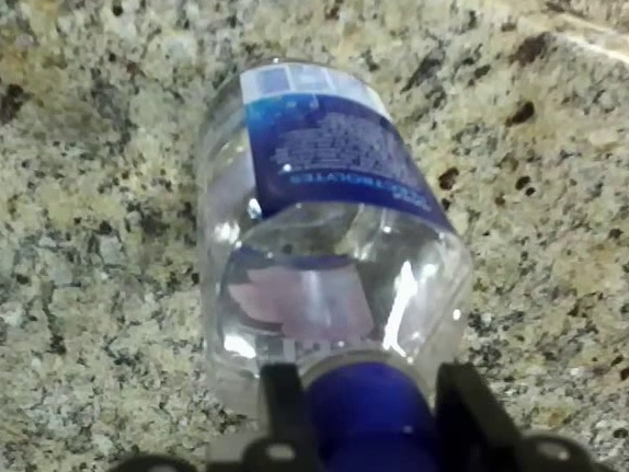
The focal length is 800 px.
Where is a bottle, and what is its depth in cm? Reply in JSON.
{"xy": [334, 253], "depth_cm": 18.6}
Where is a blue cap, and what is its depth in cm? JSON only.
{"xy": [368, 406], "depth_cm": 16.0}
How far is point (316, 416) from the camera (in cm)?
16.3
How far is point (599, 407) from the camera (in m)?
0.39
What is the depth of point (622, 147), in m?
0.32
